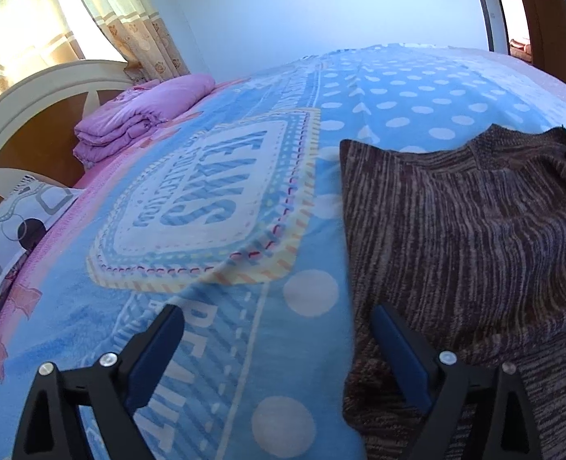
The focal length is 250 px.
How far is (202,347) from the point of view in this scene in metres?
0.124

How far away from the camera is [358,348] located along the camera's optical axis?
0.325 feet

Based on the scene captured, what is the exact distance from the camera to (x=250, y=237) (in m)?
0.179

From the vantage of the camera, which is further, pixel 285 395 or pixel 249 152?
pixel 249 152

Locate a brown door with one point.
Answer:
(551, 29)

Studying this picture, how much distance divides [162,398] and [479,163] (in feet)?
0.936

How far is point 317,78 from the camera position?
500 millimetres

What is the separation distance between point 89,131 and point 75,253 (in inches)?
28.54

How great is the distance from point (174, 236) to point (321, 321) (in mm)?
158

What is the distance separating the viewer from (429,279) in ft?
0.355

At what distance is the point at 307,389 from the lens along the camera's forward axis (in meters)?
0.095

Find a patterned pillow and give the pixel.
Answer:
[0,246]

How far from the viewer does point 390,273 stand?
118 mm

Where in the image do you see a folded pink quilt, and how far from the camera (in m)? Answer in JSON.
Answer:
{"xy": [139, 119], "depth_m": 0.659}

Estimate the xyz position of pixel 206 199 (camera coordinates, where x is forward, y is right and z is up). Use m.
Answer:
(0.243, -0.076, 0.031)

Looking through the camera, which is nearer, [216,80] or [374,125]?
[374,125]

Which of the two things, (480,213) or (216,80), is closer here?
(480,213)

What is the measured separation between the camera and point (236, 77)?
1880 millimetres

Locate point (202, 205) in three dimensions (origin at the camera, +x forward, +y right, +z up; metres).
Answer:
(0.238, -0.080, 0.025)

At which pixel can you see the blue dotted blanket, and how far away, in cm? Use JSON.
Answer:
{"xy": [384, 94], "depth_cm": 33.2}

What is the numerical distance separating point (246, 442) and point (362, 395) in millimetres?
56

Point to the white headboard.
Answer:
(16, 94)

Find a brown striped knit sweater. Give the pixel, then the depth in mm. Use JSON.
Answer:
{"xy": [466, 246], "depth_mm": 112}
